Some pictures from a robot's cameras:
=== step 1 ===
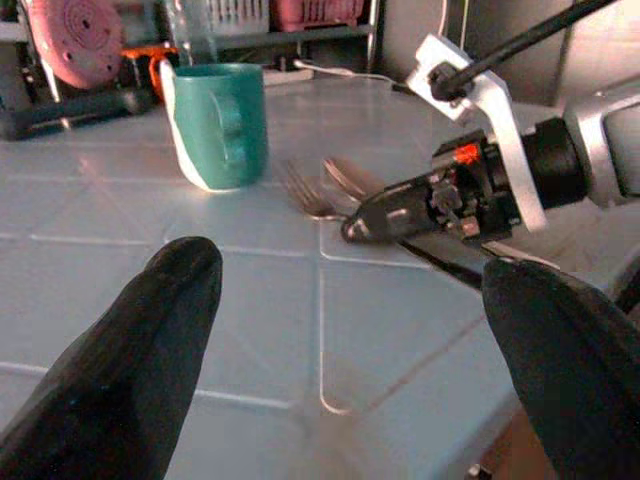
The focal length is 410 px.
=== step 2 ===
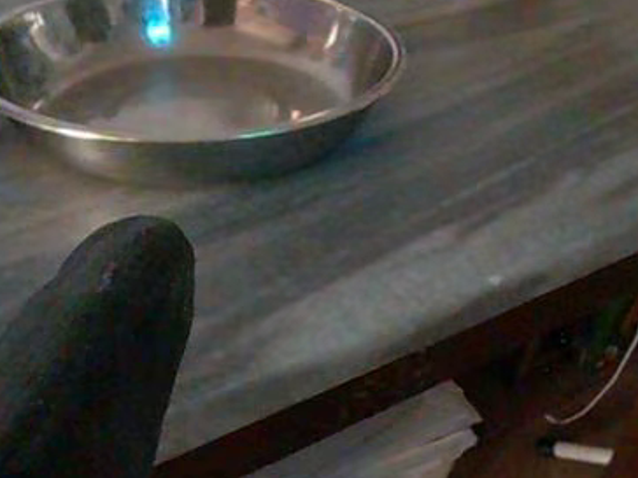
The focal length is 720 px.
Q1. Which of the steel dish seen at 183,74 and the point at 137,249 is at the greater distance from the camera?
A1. The steel dish seen at 183,74

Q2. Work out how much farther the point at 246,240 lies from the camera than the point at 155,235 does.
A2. 115 mm

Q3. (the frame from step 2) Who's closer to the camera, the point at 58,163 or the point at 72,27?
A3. The point at 58,163

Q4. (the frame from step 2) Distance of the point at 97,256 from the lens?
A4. 84 mm

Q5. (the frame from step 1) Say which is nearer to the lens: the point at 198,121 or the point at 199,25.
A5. The point at 198,121

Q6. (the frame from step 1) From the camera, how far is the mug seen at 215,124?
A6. 294 mm

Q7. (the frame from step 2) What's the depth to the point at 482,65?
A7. 317 mm

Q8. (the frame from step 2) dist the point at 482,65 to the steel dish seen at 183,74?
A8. 134 mm

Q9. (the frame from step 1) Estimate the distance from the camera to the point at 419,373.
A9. 174 mm

